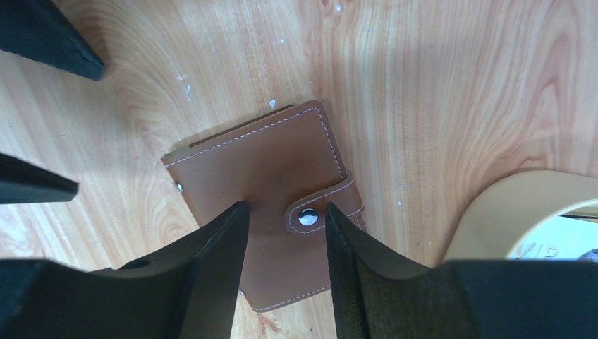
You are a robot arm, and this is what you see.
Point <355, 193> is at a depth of 15.3cm.
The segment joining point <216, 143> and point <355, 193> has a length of 7.3cm.
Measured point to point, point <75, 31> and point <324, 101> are 10.7cm apart.
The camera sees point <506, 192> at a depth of 15.1cm.
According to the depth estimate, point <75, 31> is 12.0cm from the camera.
